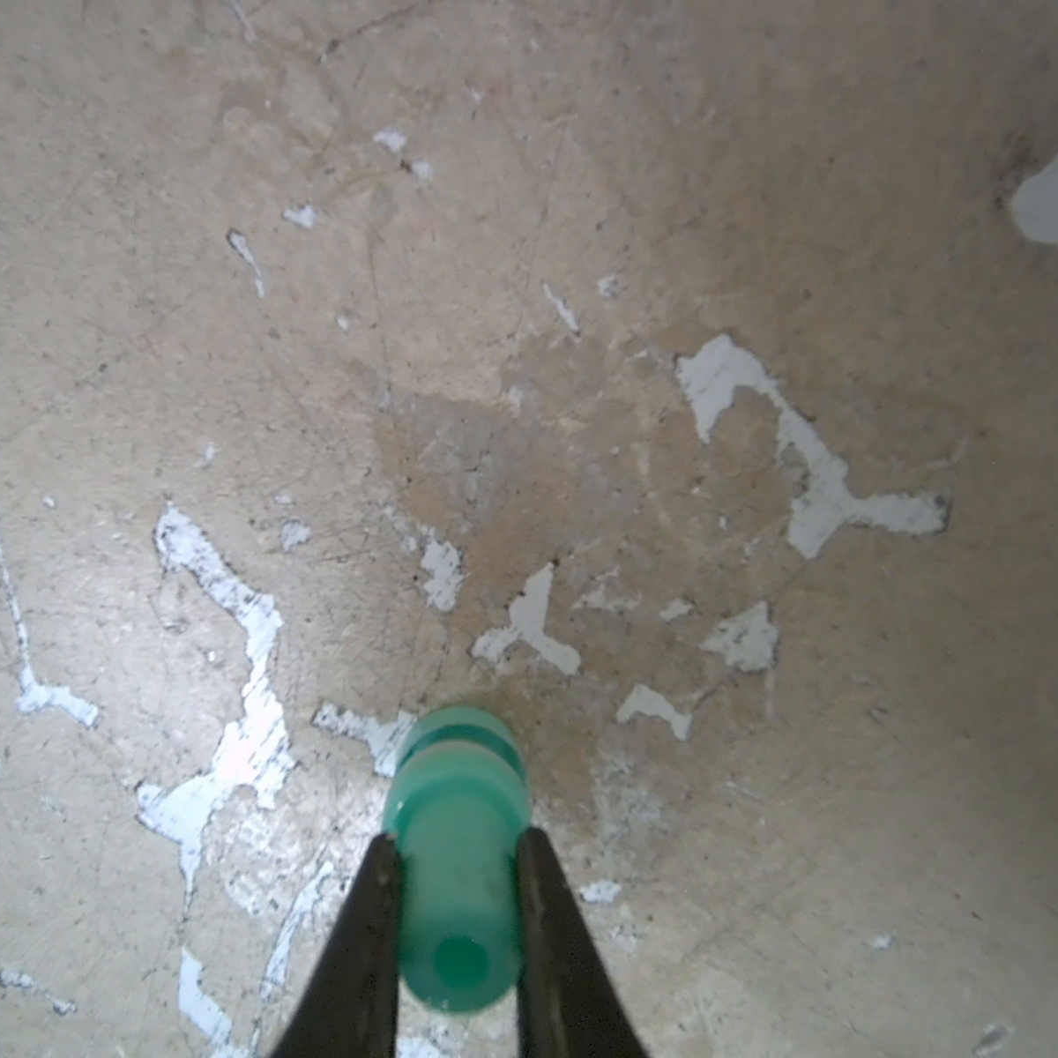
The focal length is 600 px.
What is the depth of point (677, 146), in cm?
10.8
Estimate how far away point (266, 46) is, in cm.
10.3
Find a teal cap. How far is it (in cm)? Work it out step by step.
Pixel: (457, 809)
Opposite edges: (456, 705), (456, 1011)
Apparent size = 1011 - 705 = 306 px
True size ≈ 4.9 cm
Distance from the camera = focal length * true size / apparent size = 600 * 4.9 / 306 = 9.6 cm
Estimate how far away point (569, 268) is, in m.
0.110
